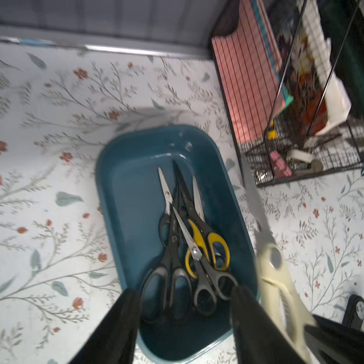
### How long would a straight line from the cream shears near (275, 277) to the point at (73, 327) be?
Around 232 mm.

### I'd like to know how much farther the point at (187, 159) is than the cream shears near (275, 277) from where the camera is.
Around 186 mm.

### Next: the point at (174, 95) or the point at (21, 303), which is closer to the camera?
The point at (21, 303).

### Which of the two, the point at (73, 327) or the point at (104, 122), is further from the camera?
The point at (104, 122).

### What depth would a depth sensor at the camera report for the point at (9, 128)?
Around 259 mm.

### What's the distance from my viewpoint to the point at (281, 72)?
Around 269 mm.

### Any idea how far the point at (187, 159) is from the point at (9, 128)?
Around 239 mm.

